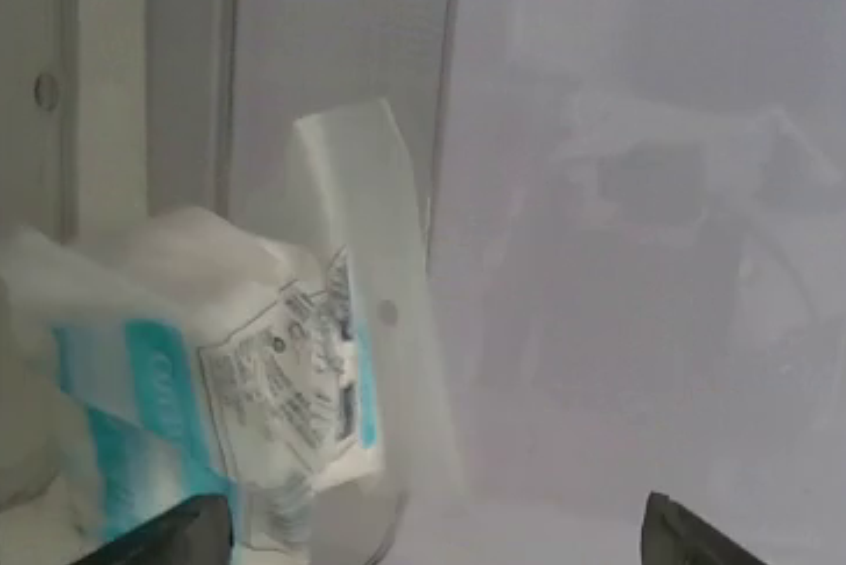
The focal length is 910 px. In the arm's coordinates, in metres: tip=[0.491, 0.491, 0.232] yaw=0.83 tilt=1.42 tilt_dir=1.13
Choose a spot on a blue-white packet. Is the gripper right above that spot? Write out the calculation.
Blue-white packet: at (210, 401)
Spot straight below the gripper: (153, 475)
Offset right in the picture ≈ 0.014 m
Offset up in the picture ≈ 0.006 m
Picture right, in the arm's axes = (cos(yaw), sin(yaw)) = (cos(0.83), sin(0.83)) = (0.675, 0.738)
Picture up, in the arm's axes = (-sin(yaw), cos(yaw)) = (-0.738, 0.675)
Move = offset right · picture right + offset up · picture up = 0.014 · (0.675, 0.738) + 0.006 · (-0.738, 0.675) = (0.005, 0.014) m
New position = tip + move = (0.491, 0.491) + (0.005, 0.014) = (0.496, 0.505) m
Length of the move = √(0.005² + 0.014²) = 0.015 m
Lined up (within 0.02 m)? 0.015 < 0.02, so yes
